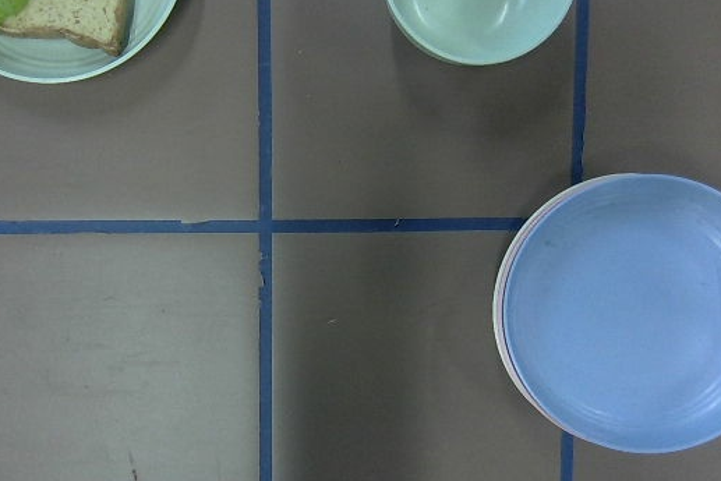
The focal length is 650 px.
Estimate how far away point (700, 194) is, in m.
0.478
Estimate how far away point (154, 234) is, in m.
0.501
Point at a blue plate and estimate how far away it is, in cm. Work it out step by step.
Pixel: (615, 289)
Edge pixels: (615, 176), (615, 448)
Size in the image = 448 - 176 = 272 px
Real size ≈ 20.5 cm
Depth = focal length × real size / size in the image = 650 × 20.5 / 272 = 49.0 cm
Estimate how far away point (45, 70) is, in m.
0.478
